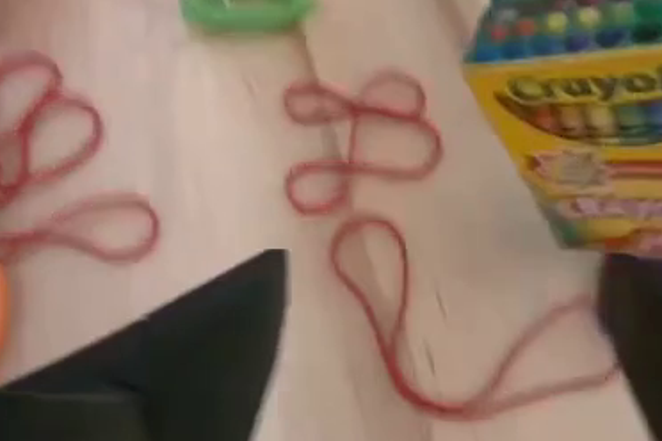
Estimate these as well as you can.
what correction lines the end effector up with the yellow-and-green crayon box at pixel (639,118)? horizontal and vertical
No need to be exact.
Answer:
right by 5 centimetres, up by 2 centimetres
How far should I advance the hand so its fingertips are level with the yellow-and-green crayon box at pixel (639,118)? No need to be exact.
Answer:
5 centimetres
